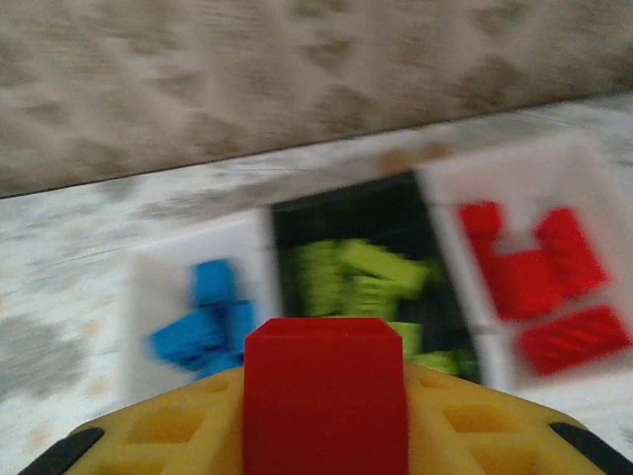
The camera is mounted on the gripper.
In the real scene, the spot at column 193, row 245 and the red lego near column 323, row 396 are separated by 25.8 centimetres, point to point.
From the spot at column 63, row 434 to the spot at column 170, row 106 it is 31.2 centimetres.
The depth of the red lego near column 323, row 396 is 7.4 centimetres.
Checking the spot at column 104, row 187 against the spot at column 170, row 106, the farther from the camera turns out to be the spot at column 104, row 187.
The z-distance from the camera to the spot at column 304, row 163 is 40.4 centimetres.
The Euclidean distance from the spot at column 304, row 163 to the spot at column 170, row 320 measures 20.0 centimetres.
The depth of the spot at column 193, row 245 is 31.0 centimetres.
